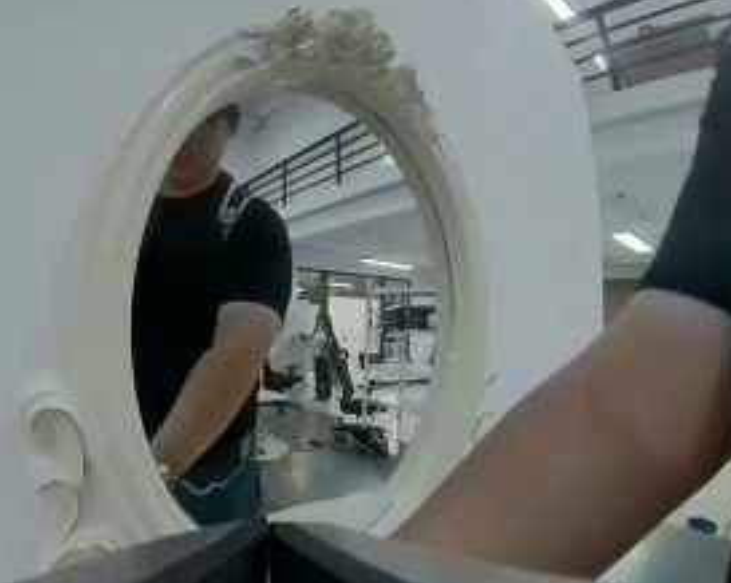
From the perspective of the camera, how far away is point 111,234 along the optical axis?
27.4cm

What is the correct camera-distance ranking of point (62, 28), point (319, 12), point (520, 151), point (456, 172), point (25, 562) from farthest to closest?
point (520, 151)
point (456, 172)
point (319, 12)
point (62, 28)
point (25, 562)

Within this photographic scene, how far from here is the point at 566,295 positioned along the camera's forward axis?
0.919 m

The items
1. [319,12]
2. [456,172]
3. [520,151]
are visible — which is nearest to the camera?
[319,12]

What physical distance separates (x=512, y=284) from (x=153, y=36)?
0.637 m

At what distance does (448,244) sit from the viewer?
23.86 inches

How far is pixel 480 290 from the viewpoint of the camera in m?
0.614

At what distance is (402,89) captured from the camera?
0.507 metres

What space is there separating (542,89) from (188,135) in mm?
926

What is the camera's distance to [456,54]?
65.7 centimetres

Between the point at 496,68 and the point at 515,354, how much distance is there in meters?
0.544

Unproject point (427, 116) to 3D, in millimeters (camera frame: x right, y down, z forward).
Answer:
(88, -234, 539)

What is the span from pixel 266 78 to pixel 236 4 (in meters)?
0.102

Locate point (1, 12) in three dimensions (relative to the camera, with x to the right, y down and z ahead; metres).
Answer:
(-0.302, -0.267, 0.230)

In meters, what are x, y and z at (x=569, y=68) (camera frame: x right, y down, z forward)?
(0.649, -0.681, 1.178)

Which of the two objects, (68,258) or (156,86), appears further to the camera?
(156,86)

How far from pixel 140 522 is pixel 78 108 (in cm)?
37.3

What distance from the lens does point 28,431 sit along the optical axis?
0.227m

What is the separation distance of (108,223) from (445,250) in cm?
46.6

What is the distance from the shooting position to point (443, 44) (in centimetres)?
63.2

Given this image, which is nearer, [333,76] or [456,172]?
[333,76]

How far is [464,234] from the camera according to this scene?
59.4cm

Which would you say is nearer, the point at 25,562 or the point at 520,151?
the point at 25,562
